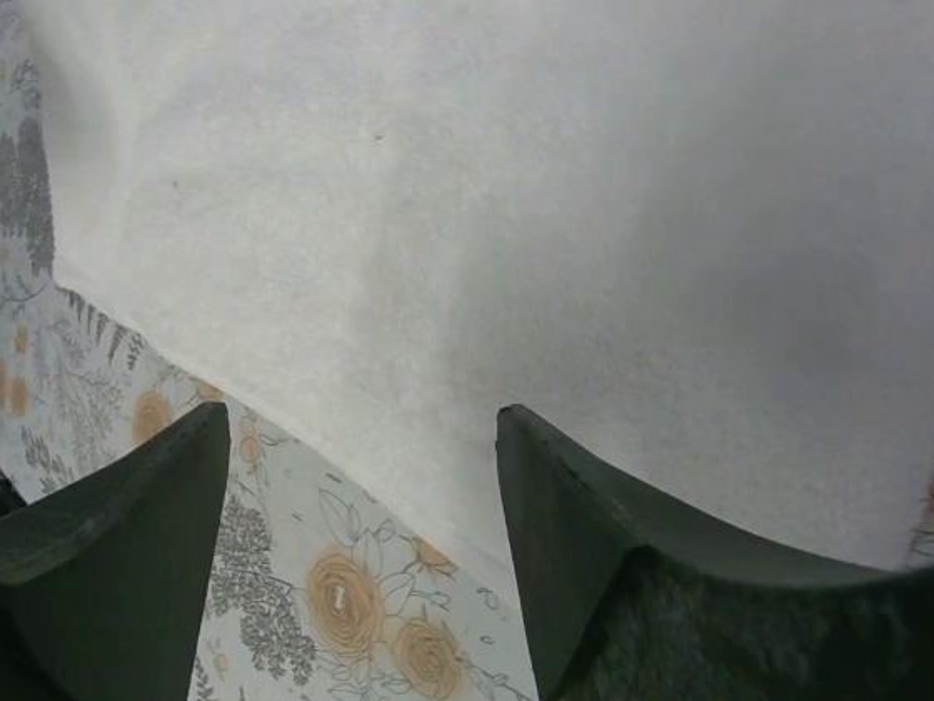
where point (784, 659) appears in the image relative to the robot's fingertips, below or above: below
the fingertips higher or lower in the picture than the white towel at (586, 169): lower
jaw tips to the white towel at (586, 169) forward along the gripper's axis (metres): 0.087
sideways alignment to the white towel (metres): right: 0.064
